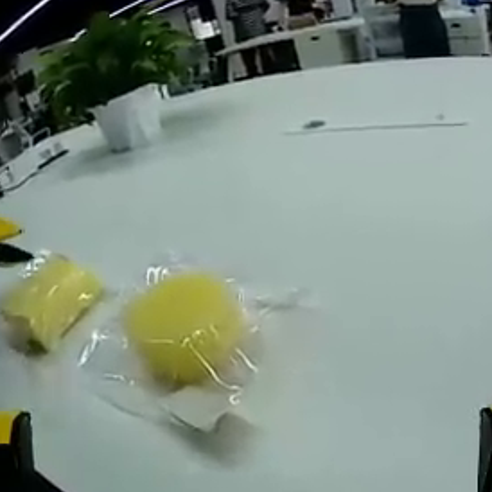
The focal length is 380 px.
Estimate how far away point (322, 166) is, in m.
0.467
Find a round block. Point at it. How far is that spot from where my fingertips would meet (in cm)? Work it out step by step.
Where the fingertips would meet: pixel (287, 403), depth ~ 12.8 cm
Round block: pixel (184, 327), depth ~ 23.4 cm
Ahead = object depth - fingertip depth = 23.4 - 12.8 = 10.6 cm
Right of the fingertips ~ -5.7 cm
Down from the fingertips ~ -0.5 cm
Straight-line distance = sqrt(ahead**2 + right**2 + down**2) = sqrt(10.6**2 + (-5.7)**2 + (-0.5)**2) = 12.0 cm
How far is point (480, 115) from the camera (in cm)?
48.7
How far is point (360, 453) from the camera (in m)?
0.174
